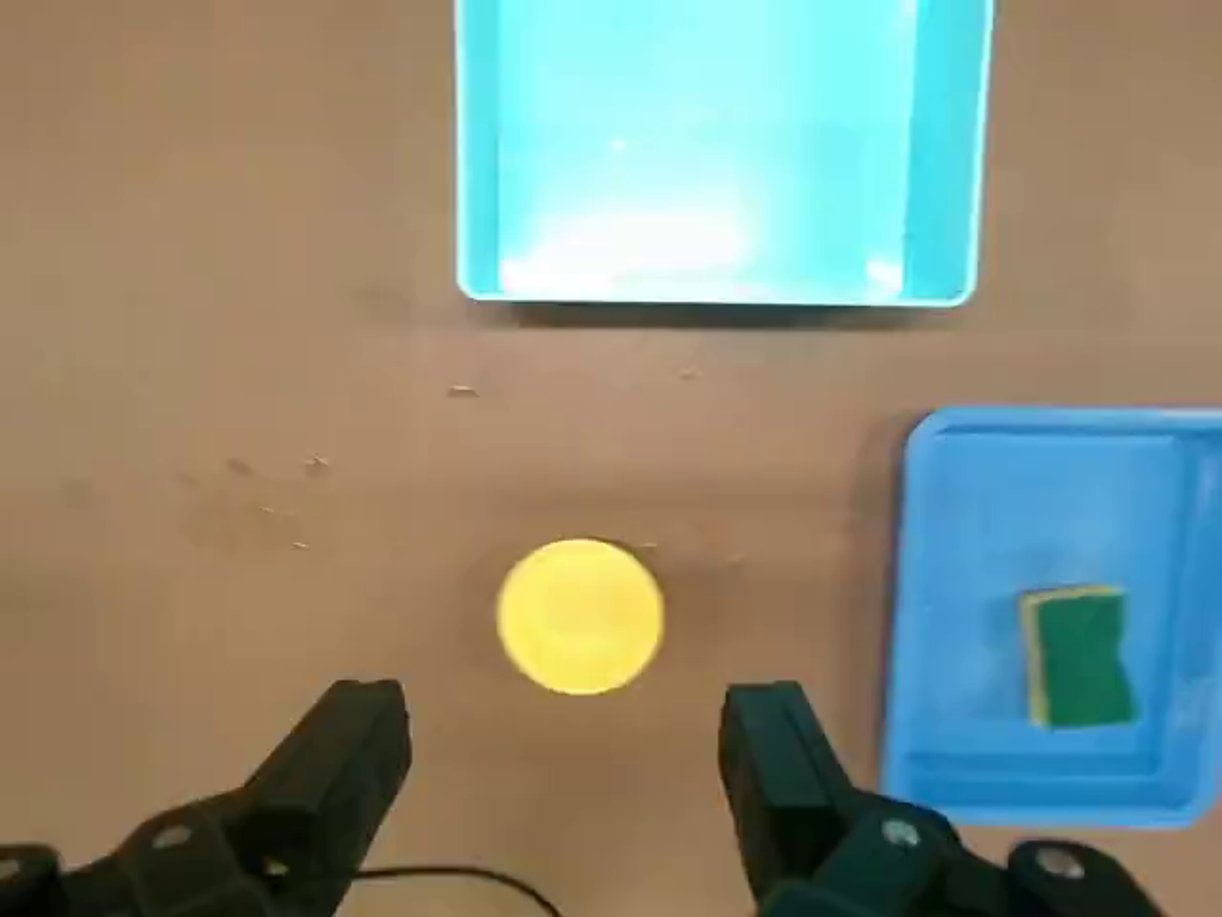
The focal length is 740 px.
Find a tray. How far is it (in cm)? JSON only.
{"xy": [663, 151], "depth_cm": 54.5}
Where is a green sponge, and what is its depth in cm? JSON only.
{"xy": [1079, 688], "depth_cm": 56.0}
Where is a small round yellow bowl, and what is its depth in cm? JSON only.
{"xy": [579, 606], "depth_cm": 55.1}
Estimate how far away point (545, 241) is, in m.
0.554
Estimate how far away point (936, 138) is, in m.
0.505
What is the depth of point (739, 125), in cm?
54.2
